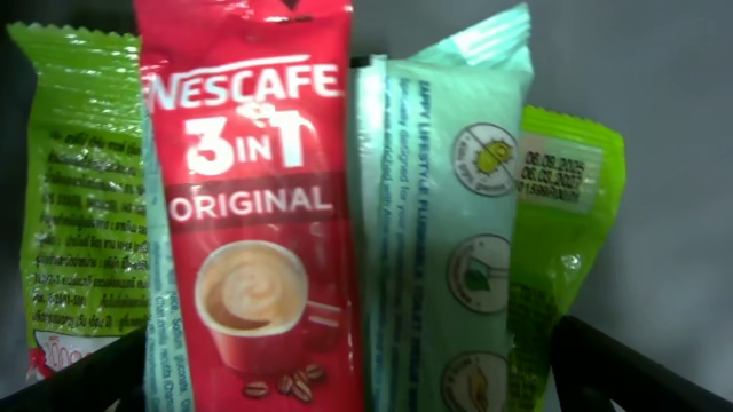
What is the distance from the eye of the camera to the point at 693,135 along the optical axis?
0.309 feet

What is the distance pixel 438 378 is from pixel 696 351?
0.276 ft

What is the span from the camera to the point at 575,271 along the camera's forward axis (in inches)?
3.45

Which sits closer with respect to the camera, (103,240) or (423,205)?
(423,205)

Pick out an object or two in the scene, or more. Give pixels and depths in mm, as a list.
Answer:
- pale green sachet (446, 216): 63 mm

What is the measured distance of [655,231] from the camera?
0.097 m

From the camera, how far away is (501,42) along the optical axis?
68mm

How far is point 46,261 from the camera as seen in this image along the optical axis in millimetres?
87

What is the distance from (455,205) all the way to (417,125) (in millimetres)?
15

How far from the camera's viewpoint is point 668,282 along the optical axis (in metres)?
0.098

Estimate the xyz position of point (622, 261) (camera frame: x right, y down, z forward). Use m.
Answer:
(0.068, 0.014, 0.098)

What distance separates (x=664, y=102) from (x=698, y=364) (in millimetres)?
71

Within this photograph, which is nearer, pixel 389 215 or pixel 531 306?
pixel 389 215

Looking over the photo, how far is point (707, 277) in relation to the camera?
97 mm

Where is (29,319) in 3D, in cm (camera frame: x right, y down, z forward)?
(-8.1, 2.7, 8.8)

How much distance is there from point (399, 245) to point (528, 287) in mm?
41

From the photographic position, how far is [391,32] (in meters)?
0.095
